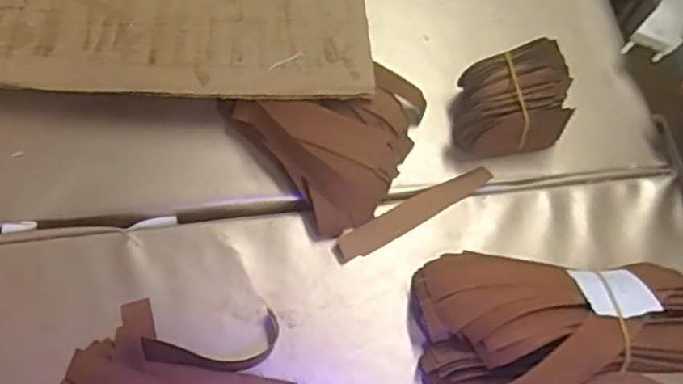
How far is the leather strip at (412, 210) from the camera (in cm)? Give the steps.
Edges: (335, 256), (487, 170)
Actual span ≈ 11.9 cm
Span in the image = √((487 - 335)² + (256 - 170)²) = 175 px
Focal length ≈ 640 px
Depth = focal length × actual span / span in the image = 640 × 11.9 / 175 = 43.5 cm
